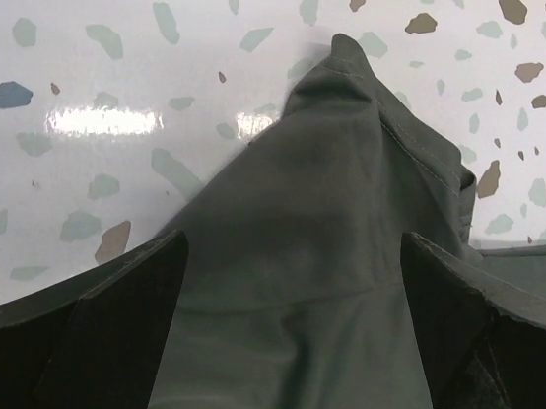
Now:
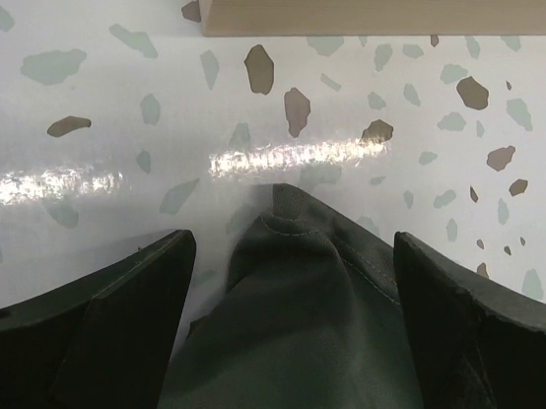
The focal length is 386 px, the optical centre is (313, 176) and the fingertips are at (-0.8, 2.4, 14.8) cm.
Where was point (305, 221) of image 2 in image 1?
[354, 68]
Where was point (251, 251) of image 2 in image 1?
[306, 90]
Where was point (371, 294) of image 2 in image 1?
[396, 151]
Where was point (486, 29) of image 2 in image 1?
out of view
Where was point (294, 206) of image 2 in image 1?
[347, 51]
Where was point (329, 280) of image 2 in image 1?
[365, 125]
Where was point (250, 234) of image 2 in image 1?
[307, 77]
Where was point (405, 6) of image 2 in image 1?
out of view
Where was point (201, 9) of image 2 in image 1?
out of view
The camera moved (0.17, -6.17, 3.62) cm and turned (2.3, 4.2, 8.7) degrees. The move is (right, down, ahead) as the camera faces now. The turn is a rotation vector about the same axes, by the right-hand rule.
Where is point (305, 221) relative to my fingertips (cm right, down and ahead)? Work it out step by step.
Match in image 1: (354, 68)
Lens distortion: small
Corrected for the turn = (354, 68) rotated by (-2.3, -4.2, -8.7) degrees = (310, 82)
Parallax in y = 82 - 221 = -139 px
Pixels from centre = 82 - 176 = -94 px
Depth = (focal length * move down - pixels from centre * move ahead) / parallax = (386 * (-6.17) - (-94) * 3.62) / (-139) = (-2381.62 - (-340.28)) / (-139) = -2041.34 / (-139) = 14.7 cm
Right of the camera = (x - centre x) * depth / focal length = (305 - 313) * 14.7 / 386 = -0.3 cm
Down from the camera = (y - centre y) * depth / focal length = (221 - 176) * 14.7 / 386 = 1.7 cm
Offset = (right, down, depth) - fingertips = (-0.3, 1.7, 14.7) - (-0.8, 2.4, 14.8) = (0.5, -0.7, -0.1) cm
Would closing now pinch that exact spot? yes
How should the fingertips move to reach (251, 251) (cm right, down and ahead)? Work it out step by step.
Match in image 1: (306, 90)
Lens distortion: small
Corrected for the turn = (306, 90) rotated by (-2.3, -4.2, -8.7) degrees = (266, 110)
Parallax in y = 110 - 251 = -141 px
Pixels from centre = 110 - 176 = -66 px
Depth = (focal length * move down - pixels from centre * move ahead) / parallax = (386 * (-6.17) - (-66) * 3.62) / (-141) = (-2381.62 - (-238.92)) / (-141) = -2142.7 / (-141) = 15.2 cm
Right of the camera = (x - centre x) * depth / focal length = (251 - 313) * 15.2 / 386 = -2.4 cm
Down from the camera = (y - centre y) * depth / focal length = (251 - 176) * 15.2 / 386 = 3.0 cm
Offset = (right, down, depth) - fingertips = (-2.4, 3.0, 15.2) - (-0.8, 2.4, 14.8) = (-1.6, 0.6, 0.4) cm
Would closing now pinch that exact spot? yes
